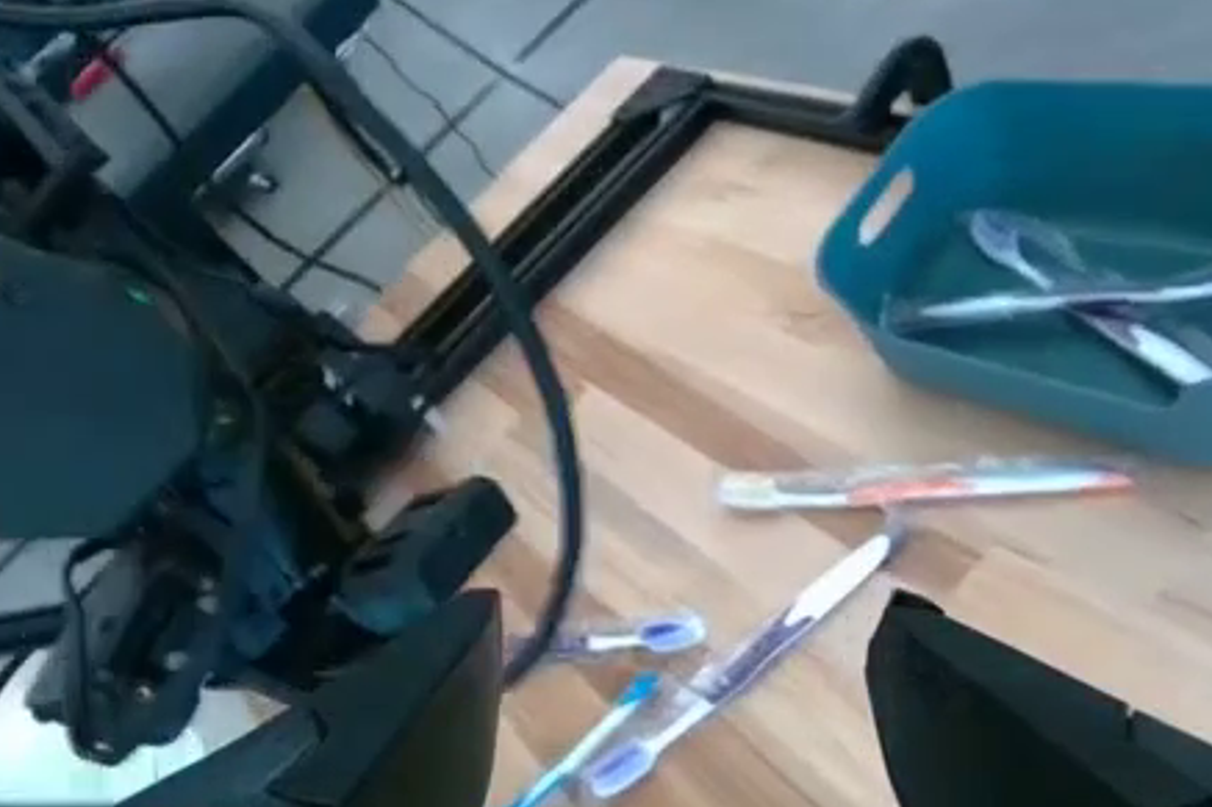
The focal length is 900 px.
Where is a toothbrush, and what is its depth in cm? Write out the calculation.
Pixel: (722, 680)
Edges: (595, 791), (903, 524)
Span in pixels = sqrt((903 - 595)^2 + (791 - 524)^2) = 408 px
Real span: about 18.7 cm
Distance from the camera = focal length * real span / span in pixels = 900 * 18.7 / 408 = 41.2 cm
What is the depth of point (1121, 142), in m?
0.411
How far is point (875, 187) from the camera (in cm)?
44.1
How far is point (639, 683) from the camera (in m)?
0.435
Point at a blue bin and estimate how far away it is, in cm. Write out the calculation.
Pixel: (1207, 167)
Edges: (1054, 423), (1160, 87)
Span in pixels = sqrt((1160 - 1054)^2 + (423 - 87)^2) = 352 px
Real span: about 15.2 cm
Distance from the camera = focal length * real span / span in pixels = 900 * 15.2 / 352 = 38.9 cm
